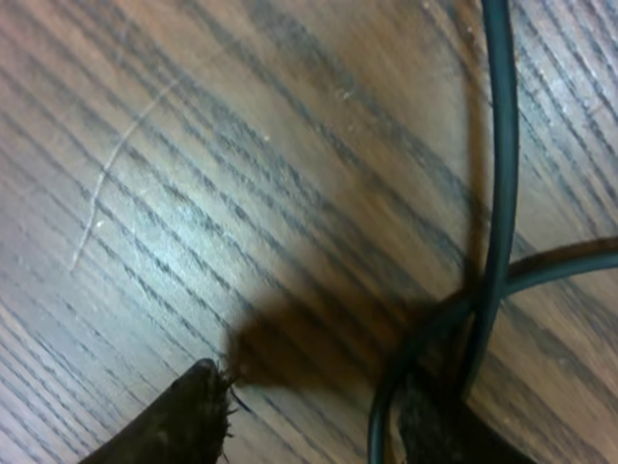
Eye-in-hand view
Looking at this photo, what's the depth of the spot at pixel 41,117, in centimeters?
9.3 cm
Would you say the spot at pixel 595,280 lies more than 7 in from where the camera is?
No
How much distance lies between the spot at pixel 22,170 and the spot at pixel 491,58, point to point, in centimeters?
10.3 cm
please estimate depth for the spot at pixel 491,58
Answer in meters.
0.074 m
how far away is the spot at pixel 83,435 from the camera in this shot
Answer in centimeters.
11.8 cm
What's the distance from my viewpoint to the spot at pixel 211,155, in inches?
3.5 in
